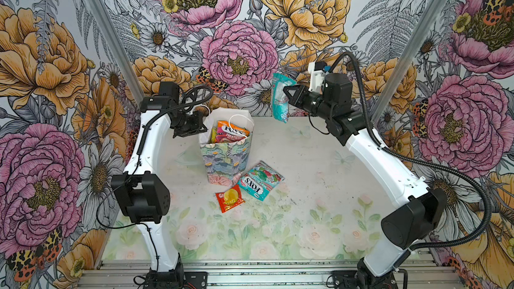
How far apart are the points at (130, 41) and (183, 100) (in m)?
0.420
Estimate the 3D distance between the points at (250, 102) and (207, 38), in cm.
37.6
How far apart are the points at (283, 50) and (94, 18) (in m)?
0.715
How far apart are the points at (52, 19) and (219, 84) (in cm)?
61.1
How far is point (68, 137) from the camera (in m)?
0.720
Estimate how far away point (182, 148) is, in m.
1.117
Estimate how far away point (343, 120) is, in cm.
56.1
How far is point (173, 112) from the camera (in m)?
0.644
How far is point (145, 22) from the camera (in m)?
0.896
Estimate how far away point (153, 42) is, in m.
0.954
